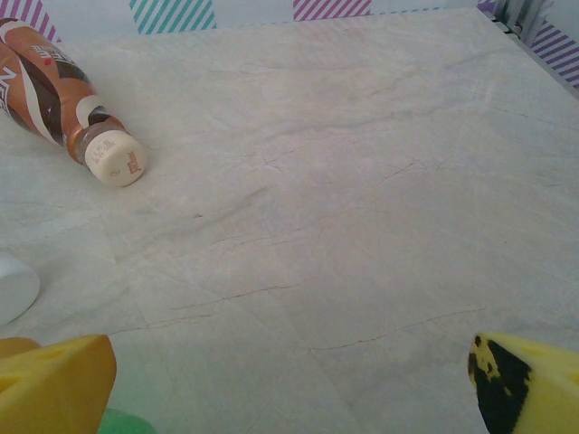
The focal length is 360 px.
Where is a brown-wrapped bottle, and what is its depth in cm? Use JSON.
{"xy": [54, 91], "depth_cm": 22.1}
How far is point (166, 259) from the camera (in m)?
0.191
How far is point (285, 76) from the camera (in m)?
0.306
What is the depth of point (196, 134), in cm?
26.0
